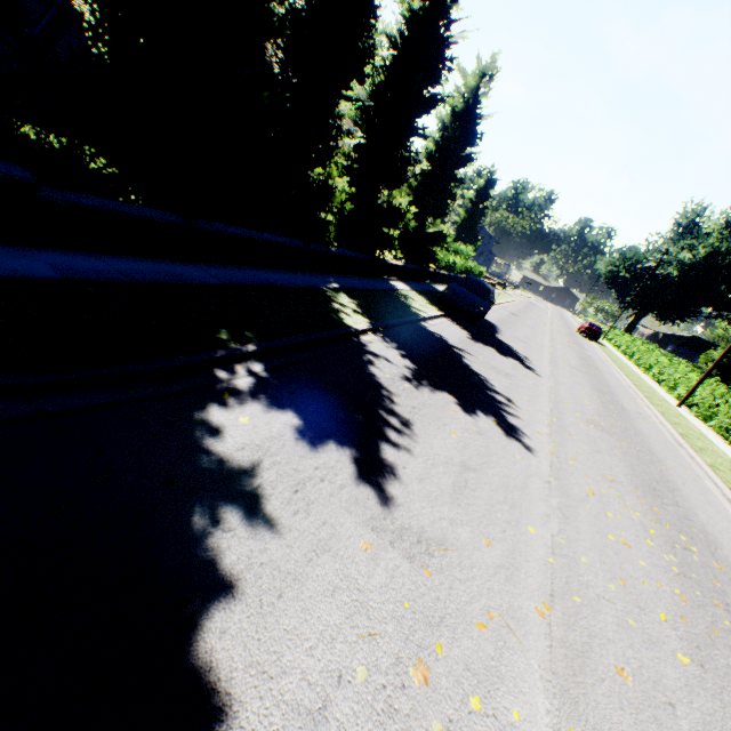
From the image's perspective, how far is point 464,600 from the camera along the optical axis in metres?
3.00

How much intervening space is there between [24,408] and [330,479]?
2.57 meters

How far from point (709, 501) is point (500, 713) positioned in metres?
8.60

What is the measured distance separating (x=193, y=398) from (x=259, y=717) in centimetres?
279

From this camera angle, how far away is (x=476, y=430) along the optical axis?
6.10m

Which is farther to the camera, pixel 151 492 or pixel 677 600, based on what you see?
pixel 677 600

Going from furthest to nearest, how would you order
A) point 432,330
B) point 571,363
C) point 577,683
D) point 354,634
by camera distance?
point 571,363 → point 432,330 → point 577,683 → point 354,634

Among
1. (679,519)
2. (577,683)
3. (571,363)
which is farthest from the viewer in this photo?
(571,363)

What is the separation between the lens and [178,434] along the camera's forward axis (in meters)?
3.31

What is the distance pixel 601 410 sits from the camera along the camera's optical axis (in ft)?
36.9

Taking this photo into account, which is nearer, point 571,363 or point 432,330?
point 432,330

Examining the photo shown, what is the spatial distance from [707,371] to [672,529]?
56.4 feet

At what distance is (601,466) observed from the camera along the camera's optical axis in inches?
276

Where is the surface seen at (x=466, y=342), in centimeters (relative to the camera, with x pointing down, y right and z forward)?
(-77, 331, 1198)

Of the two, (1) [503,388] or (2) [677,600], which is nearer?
(2) [677,600]

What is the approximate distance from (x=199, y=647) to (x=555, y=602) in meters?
3.09

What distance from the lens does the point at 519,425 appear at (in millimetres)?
7129

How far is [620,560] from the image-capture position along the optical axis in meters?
4.46

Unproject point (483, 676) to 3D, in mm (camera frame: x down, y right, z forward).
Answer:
(2134, 810, 2506)

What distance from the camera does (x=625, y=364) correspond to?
28156 millimetres

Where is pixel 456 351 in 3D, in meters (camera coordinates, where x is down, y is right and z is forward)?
(-0.40, 2.56, 10.32)

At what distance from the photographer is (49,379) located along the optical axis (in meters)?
3.11

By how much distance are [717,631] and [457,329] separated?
1017 cm
